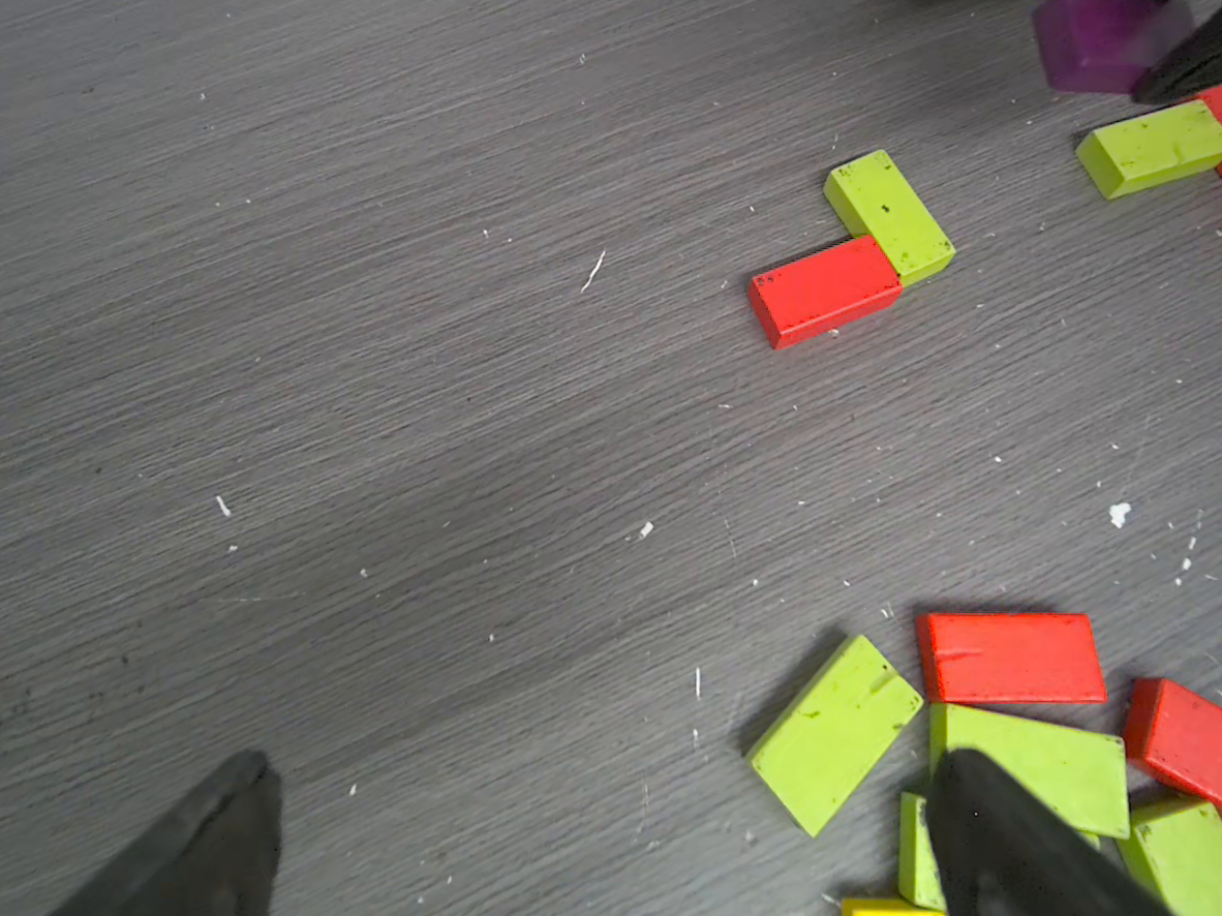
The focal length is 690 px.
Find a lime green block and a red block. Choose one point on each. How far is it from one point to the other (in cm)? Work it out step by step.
Lime green block: pixel (832, 734), depth ~ 23.9 cm
Red block: pixel (1204, 752), depth ~ 23.5 cm
Difference across the image ~ 12.5 cm
Depth difference = 23.9 - 23.5 = 0.4 cm
Straight-line distance = sqrt(difference across the image**2 + depth difference**2) = sqrt(12.5**2 + 0.4**2) = 12.5 cm
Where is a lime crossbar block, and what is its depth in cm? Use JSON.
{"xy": [1066, 765], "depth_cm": 23.4}
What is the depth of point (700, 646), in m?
0.264
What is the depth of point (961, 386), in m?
0.300
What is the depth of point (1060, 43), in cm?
23.7
